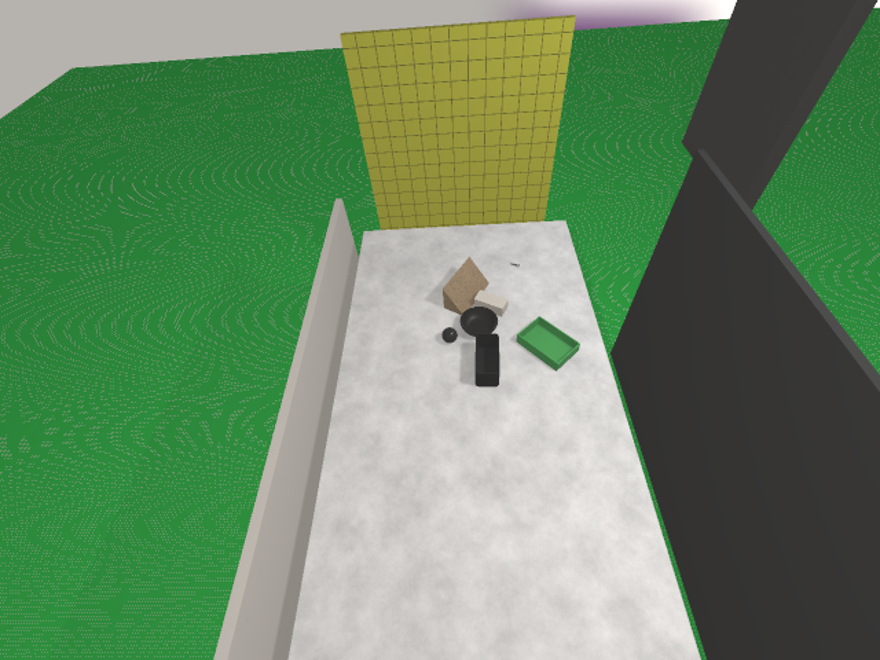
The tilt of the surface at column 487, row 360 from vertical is 90 degrees.
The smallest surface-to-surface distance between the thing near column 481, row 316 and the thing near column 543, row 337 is 5.5 centimetres.
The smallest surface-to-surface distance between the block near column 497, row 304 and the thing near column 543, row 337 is 8.0 centimetres.
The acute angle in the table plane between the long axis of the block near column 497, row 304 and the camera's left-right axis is 29 degrees.
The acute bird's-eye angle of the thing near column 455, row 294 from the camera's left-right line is 58 degrees.
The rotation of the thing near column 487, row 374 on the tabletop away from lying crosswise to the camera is 86 degrees.
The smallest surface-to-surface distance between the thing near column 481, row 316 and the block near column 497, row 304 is 1.1 centimetres.
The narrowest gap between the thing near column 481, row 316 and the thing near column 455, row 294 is 1.8 centimetres.
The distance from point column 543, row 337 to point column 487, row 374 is 20.8 centimetres.
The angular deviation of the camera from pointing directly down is 39 degrees.
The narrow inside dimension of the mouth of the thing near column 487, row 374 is 5.2 centimetres.
